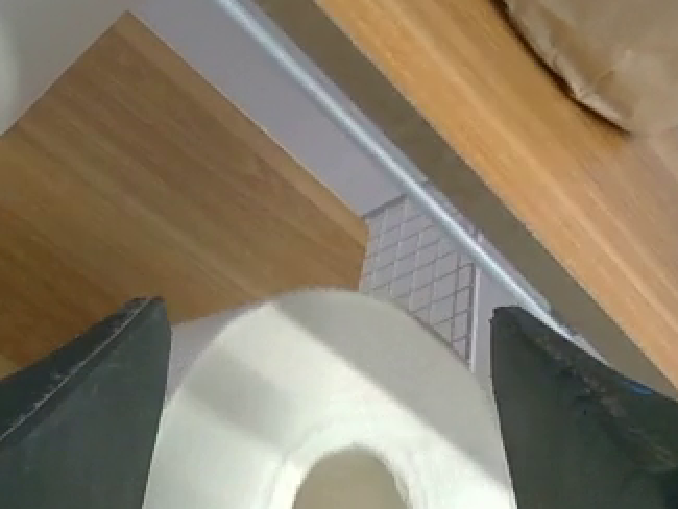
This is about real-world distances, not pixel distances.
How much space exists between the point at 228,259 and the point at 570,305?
186mm

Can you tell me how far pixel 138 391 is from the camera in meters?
0.13

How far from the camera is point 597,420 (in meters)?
0.09

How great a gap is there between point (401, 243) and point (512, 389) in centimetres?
25.5

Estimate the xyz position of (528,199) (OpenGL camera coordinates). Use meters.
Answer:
(0.037, 0.011, -0.160)

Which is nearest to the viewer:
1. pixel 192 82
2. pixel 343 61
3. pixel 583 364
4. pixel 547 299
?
pixel 583 364

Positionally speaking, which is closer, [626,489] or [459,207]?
[626,489]

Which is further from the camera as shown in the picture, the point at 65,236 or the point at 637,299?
the point at 65,236

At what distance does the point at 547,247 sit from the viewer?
0.518ft

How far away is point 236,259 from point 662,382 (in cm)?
19.1

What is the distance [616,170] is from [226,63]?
8.07 inches

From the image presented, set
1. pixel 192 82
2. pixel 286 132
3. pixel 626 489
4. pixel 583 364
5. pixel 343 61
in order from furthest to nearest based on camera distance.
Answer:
pixel 286 132 > pixel 192 82 > pixel 343 61 > pixel 583 364 > pixel 626 489

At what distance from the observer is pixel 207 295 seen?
31.2 cm

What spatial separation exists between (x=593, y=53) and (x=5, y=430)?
0.15 m

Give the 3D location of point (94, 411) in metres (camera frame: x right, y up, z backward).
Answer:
(-0.032, -0.021, -0.108)

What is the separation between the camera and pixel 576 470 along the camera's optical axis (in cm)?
9.9

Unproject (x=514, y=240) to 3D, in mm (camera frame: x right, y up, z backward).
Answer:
(33, 3, -157)

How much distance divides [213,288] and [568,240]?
0.583 feet

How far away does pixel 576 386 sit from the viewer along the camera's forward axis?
10.3cm

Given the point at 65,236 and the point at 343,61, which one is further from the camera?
the point at 65,236

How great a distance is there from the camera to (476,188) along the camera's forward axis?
0.15 m

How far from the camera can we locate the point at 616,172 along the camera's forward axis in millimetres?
210

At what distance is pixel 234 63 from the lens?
1.191 ft
